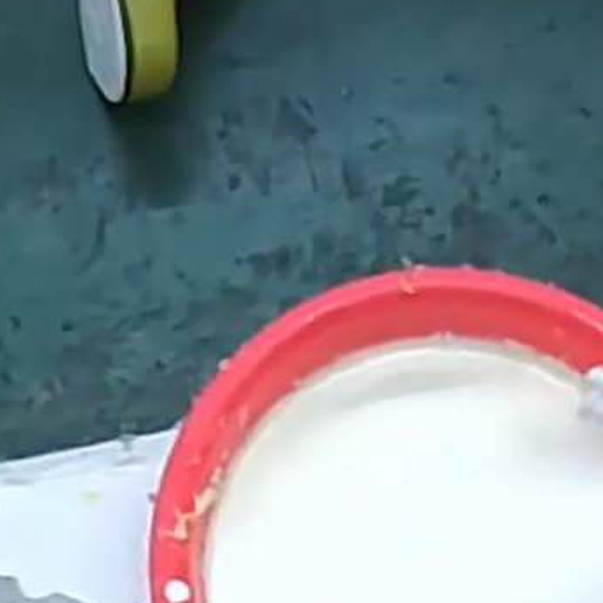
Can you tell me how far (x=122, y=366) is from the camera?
21.95 inches

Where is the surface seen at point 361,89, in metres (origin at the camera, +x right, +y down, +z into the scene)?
(0.030, -0.108, 0.636)

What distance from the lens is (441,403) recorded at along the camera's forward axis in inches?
18.11

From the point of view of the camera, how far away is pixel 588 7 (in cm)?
66.4

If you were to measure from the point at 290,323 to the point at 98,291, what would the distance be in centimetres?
16.0

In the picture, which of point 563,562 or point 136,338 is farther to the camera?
point 136,338

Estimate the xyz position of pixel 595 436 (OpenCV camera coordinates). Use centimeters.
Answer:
(10.6, 4.9, 45.1)

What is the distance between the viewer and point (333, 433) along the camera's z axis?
0.455 m

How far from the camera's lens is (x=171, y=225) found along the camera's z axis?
1.955 feet

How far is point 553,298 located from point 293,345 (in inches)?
3.74

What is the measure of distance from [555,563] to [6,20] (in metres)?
0.415

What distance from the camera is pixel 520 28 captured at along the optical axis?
0.653m

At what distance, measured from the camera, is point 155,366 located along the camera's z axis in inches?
21.87

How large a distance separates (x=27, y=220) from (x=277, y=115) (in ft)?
0.432

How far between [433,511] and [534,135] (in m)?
0.243

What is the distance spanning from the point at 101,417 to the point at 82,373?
0.024 metres

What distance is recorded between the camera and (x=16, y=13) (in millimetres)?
676

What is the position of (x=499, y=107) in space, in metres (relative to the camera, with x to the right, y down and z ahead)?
(0.100, -0.098, 0.629)

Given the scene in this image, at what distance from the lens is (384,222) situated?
0.596 meters

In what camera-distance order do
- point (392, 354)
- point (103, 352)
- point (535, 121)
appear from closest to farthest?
point (392, 354), point (103, 352), point (535, 121)

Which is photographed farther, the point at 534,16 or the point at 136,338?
the point at 534,16

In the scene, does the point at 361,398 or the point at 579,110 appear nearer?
the point at 361,398

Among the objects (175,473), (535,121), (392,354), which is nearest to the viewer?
(175,473)
